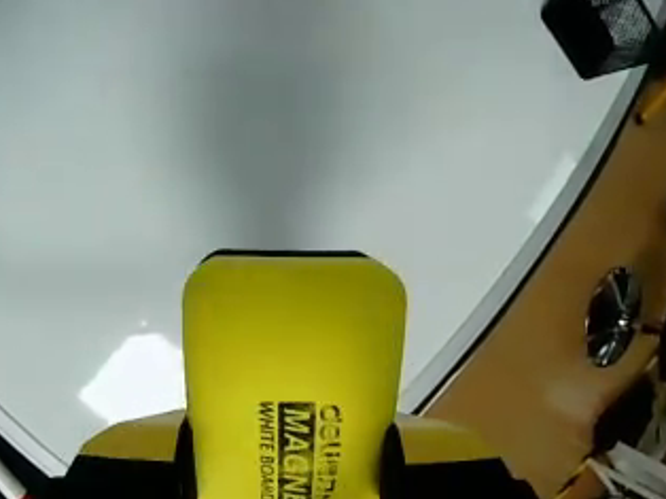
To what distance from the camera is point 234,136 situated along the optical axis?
241 mm

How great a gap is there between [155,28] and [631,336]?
6.067ft

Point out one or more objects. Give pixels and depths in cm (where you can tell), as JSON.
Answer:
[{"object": "yellow eraser", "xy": [293, 408], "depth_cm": 9.4}, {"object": "black mesh holder", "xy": [601, 7]}, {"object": "whiteboard", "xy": [88, 107], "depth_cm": 21.4}]

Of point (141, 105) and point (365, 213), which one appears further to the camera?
point (365, 213)

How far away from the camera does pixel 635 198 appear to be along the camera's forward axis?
145.9 cm

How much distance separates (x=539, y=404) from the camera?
137.6 cm

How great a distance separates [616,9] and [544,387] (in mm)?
1389

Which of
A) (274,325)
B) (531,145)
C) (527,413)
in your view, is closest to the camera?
(274,325)

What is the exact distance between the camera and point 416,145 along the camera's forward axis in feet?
0.904

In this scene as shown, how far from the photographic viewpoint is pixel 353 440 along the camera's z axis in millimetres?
97

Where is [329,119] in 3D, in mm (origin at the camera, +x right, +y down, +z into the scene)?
(-1, -76, 257)

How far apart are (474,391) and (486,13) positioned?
1202 millimetres

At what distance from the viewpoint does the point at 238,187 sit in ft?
0.802

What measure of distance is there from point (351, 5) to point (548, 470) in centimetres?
177.4

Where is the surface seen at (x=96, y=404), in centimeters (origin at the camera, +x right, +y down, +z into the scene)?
(-13.8, 9.5, 22.8)

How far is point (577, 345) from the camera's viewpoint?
1.407 meters

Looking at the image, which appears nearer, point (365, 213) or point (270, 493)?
point (270, 493)

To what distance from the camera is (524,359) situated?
4.359 ft
